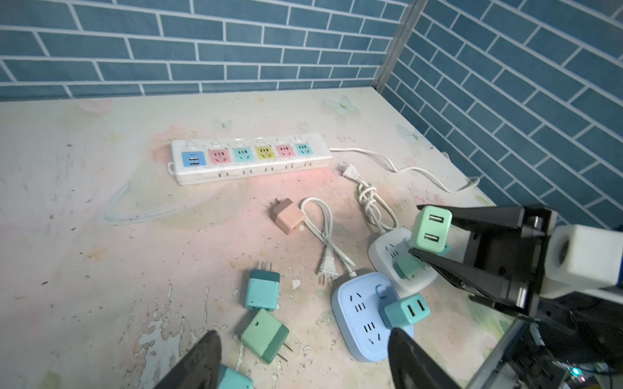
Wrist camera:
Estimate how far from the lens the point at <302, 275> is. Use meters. 0.333 meters.
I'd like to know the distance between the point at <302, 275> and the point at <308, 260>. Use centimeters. 2.5 centimeters.
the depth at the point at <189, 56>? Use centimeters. 48.1 centimeters.
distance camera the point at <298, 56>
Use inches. 23.8 inches.
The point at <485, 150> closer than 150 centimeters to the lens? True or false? True.
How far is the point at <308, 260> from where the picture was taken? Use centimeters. 34.9 centimeters.
